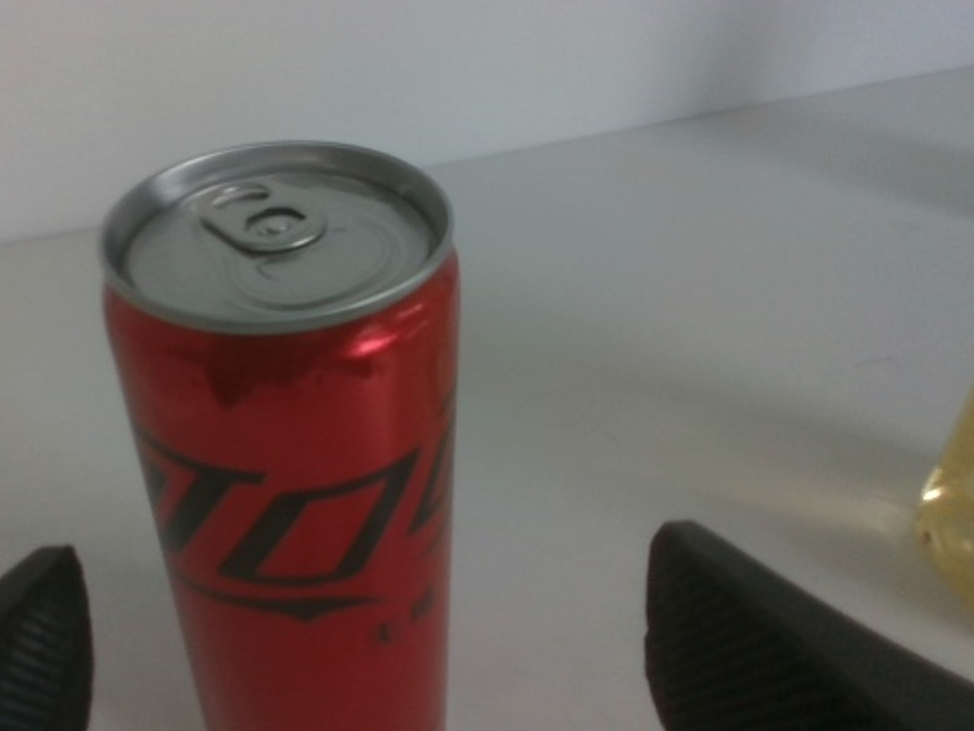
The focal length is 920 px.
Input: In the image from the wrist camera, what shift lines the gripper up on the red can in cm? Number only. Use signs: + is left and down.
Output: +1.3, -1.5
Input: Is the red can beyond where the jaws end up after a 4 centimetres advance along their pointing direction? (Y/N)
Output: N.
